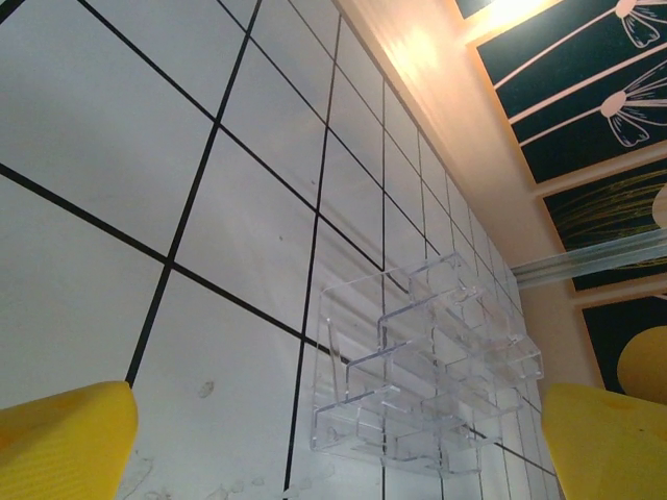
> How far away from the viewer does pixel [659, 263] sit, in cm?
Somewhere near 82.7 centimeters.
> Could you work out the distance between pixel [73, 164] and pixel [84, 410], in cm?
Straight line: 12.7 centimeters.
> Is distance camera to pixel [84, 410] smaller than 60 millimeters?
No.
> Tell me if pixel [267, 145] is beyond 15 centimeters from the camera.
Yes.
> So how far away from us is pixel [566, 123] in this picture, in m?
About 0.630 meters.
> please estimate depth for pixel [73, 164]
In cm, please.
16.7 centimeters, roughly.
